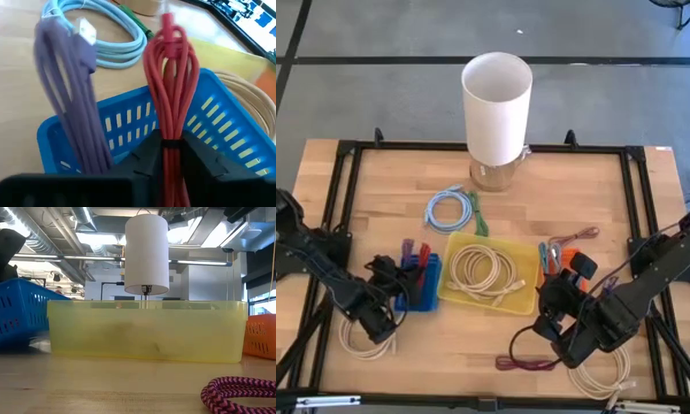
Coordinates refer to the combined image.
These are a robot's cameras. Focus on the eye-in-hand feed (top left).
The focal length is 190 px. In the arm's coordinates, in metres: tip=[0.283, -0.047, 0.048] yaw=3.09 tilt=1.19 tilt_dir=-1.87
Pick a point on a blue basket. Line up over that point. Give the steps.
Blue basket: at (219, 124)
Where the gripper would land: (124, 175)
Offset right in the picture ≈ 0.044 m
Offset up in the picture ≈ 0.024 m
Picture right, in the arm's axes = (cos(yaw), sin(yaw)) = (cos(3.09), sin(3.09)) = (-0.999, 0.052)
Picture up, in the arm's axes = (-sin(yaw), cos(yaw)) = (-0.052, -0.999)
Move = offset right · picture right + offset up · picture up = 0.044 · (-0.999, 0.052) + 0.024 · (-0.052, -0.999) = (-0.045, -0.022) m
New position = tip + move = (0.283, -0.047) + (-0.045, -0.022) = (0.238, -0.069) m
Length of the move = √((-0.045)² + (-0.022)²) = 0.050 m
Lined up already (within 0.02 m)? 0.050 ≥ 0.02, so no
